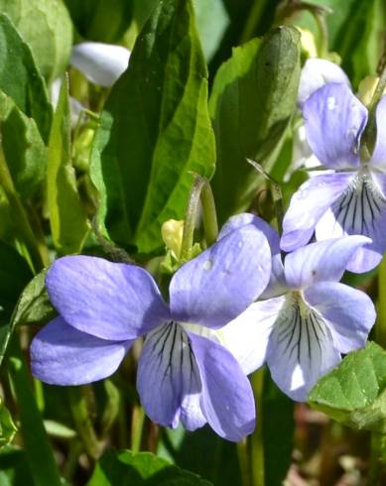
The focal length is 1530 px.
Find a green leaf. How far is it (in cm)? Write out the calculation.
Position in the image: (251, 112)
Opposite edges: (221, 221), (279, 27)
Size in pixels = √((279 - 221)² + (221 - 27)²) = 202 px
Real size ≈ 2.3 cm
Depth = focal length · real size / size in pixels = 1530 · 2.3 / 202 = 17.4 cm
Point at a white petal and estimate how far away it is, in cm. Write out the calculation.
Position in the image: (300, 349)
Opposite edges: (299, 401), (301, 300)
Size in pixels = √((301 - 299)² + (401 - 300)²) = 101 px
Real size ≈ 1.0 cm
Depth = focal length · real size / size in pixels = 1530 · 1.0 / 101 = 15.1 cm
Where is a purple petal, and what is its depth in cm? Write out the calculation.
Position in the image: (105, 297)
Opposite edges: (46, 278), (168, 317)
Size in pixels = √((168 - 46)² + (317 - 278)²) = 128 px
Real size ≈ 1.2 cm
Depth = focal length · real size / size in pixels = 1530 · 1.2 / 128 = 14.3 cm
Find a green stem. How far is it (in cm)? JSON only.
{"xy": [191, 217], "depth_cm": 15.4}
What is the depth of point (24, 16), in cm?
18.8
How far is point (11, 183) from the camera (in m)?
0.173
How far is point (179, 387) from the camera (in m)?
0.155
